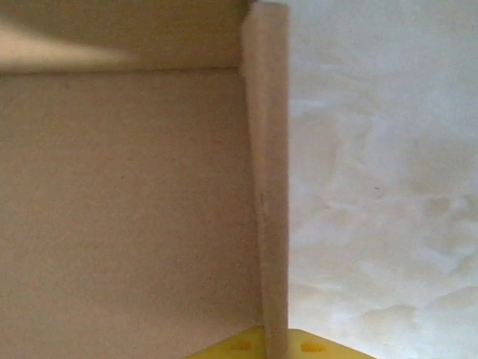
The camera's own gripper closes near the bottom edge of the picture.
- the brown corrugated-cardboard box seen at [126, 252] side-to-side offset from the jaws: 48 mm left
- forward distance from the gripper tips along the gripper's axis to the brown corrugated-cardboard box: 34 mm
